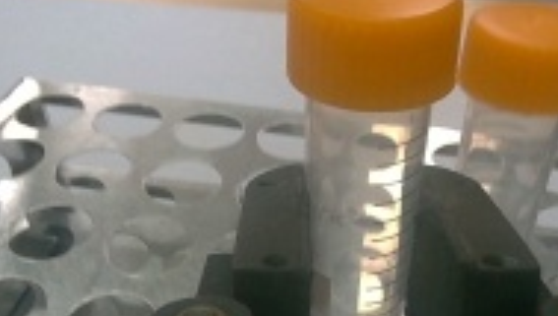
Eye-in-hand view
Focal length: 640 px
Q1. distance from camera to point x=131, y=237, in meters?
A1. roughly 0.144 m

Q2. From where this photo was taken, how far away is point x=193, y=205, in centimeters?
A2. roughly 15.2 cm

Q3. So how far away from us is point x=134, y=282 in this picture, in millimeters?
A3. roughly 132 mm

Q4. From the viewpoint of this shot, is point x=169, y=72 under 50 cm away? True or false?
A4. true

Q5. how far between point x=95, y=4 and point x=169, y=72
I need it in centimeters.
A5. roughly 10.3 cm

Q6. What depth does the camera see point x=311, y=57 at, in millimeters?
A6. roughly 70 mm

